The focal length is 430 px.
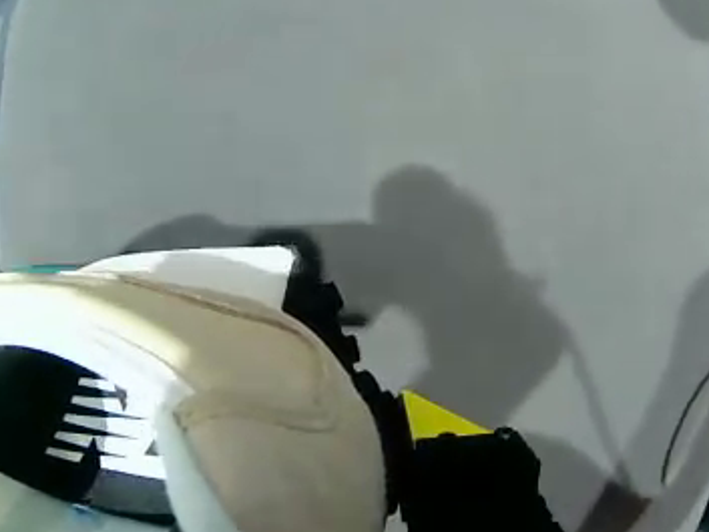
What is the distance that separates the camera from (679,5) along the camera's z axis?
0.333 m

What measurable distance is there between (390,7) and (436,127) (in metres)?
0.131

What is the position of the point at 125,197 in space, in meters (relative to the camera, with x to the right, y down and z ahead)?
(-0.235, -0.066, 0.387)

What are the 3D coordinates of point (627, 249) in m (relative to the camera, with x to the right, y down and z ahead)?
(0.281, -0.013, 0.374)

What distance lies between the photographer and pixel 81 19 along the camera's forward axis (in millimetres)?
363

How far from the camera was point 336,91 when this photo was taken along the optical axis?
14.52 inches

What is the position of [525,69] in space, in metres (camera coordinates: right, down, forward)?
(0.165, -0.191, 0.358)

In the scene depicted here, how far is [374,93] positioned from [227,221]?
18.1 centimetres

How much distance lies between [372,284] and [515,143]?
0.188 meters

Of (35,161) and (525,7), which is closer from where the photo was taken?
(525,7)

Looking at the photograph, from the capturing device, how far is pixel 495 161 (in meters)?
0.371

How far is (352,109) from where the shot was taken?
370 mm

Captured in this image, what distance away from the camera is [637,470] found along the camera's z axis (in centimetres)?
40.4

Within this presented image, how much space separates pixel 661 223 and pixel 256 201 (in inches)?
16.56

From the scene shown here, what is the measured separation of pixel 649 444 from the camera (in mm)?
399

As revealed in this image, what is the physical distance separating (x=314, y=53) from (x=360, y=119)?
8.0 cm

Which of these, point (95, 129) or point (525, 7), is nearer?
point (525, 7)

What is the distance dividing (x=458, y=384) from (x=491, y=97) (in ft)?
0.914

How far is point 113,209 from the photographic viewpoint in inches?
15.31

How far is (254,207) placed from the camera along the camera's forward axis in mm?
384
